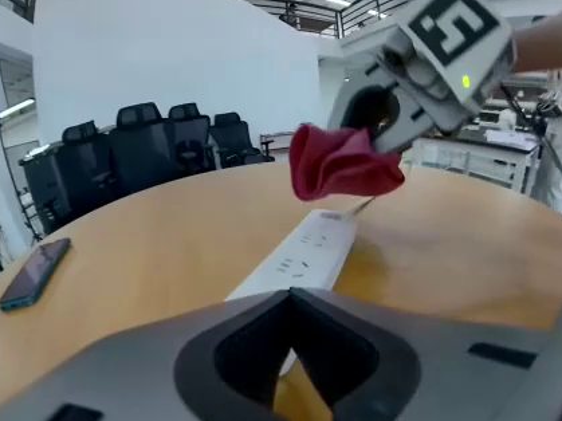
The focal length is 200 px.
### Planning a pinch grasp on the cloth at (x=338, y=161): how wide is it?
6.5cm

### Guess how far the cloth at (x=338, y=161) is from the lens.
17.4cm

